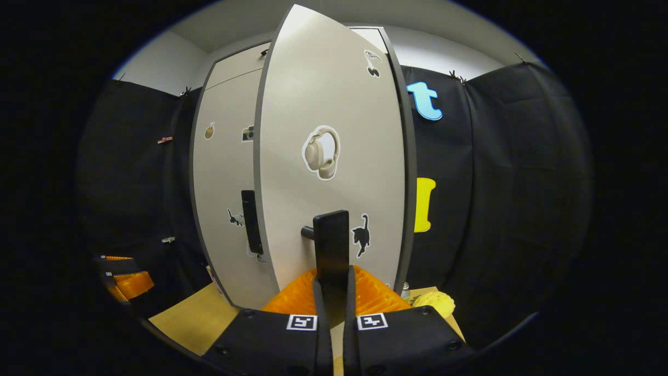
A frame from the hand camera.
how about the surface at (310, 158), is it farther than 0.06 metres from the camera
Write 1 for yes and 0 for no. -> 1
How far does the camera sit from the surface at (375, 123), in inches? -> Approx. 5.8 inches
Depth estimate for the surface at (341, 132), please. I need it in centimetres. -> Approx. 13.5 centimetres
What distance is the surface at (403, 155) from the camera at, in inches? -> Approx. 6.4 inches
